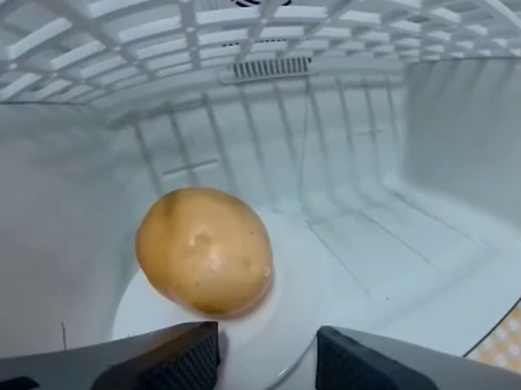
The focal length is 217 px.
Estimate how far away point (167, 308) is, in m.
0.138
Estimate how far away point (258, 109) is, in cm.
20.4
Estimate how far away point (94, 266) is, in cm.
13.2
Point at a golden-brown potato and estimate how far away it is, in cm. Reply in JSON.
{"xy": [205, 250], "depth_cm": 11.0}
